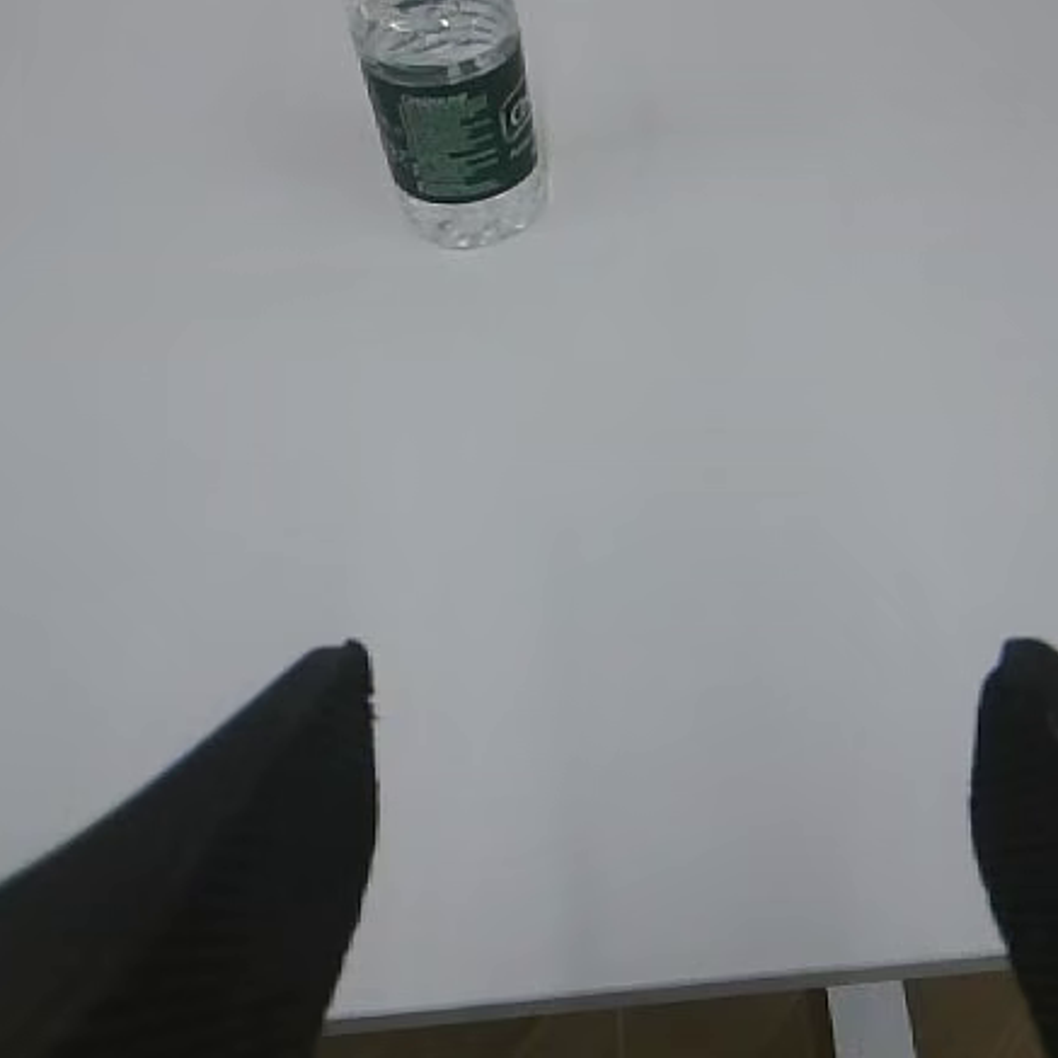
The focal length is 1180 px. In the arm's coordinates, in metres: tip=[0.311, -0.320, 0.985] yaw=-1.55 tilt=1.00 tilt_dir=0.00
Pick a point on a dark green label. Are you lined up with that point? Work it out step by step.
Dark green label: at (451, 129)
Going straight down, the gripper lands at: (634, 996)
Error right in the image ≈ -0.066 m
Error up in the image ≈ 0.288 m
Image right, in the arm's axes = (cos(yaw), sin(yaw)) = (cos(-1.55), sin(-1.55)) = (0.021, -1.000)
Image up, in the arm's axes = (-sin(yaw), cos(yaw)) = (1.000, 0.021)
Move = error right * image right + error up * image up = -0.066 * (0.021, -1.000) + 0.288 * (1.000, 0.021) = (0.287, 0.072) m
Target = tip + move = (0.311, -0.320) + (0.287, 0.072) = (0.598, -0.248) m
Distance to move = sqrt(0.287^2 + 0.072^2) = 0.296 m
Lined up (within 0.02 m)? 0.296 >= 0.02, so no
